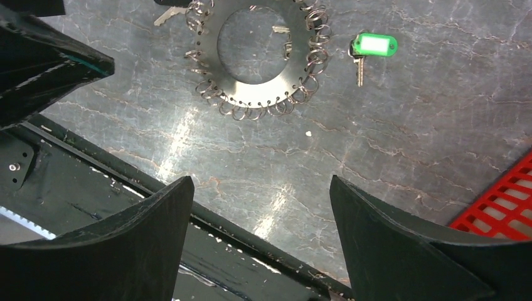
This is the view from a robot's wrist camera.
If I slice the image with a vertical cut through the gripper, which piece, right or left, would not contain the green key at [372, 44]? Return JSON.
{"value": "left"}
If this photo were printed as a transparency, would the red basket at [497, 217] appear on the left or right when viewed face-down? Return JSON.
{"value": "left"}
